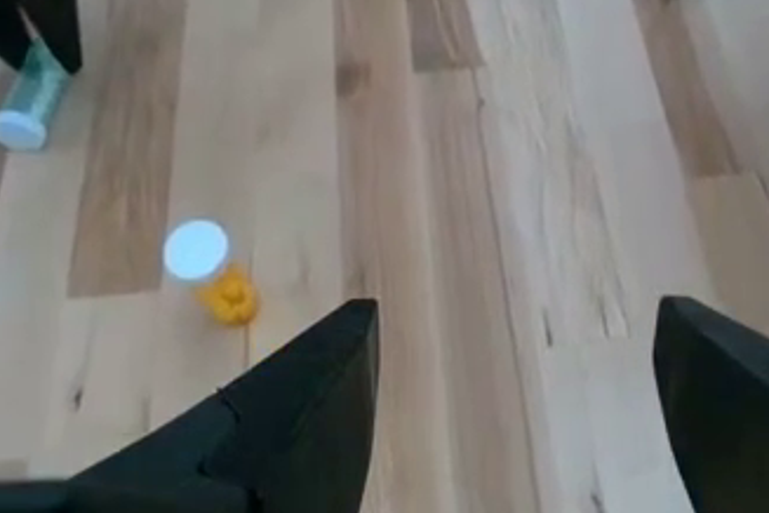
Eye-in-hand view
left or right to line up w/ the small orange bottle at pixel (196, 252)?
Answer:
left
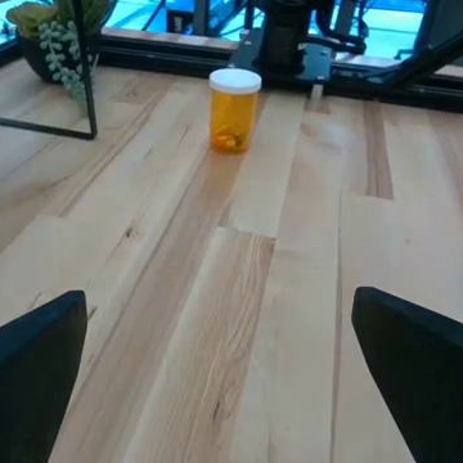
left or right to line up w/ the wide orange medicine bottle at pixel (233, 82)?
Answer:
right
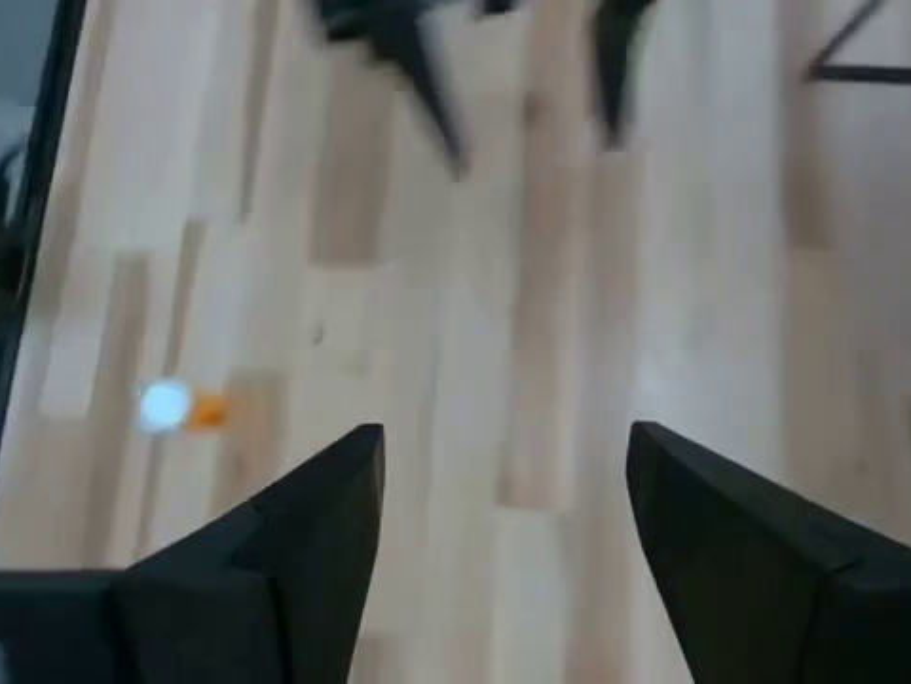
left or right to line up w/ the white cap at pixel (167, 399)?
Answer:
left
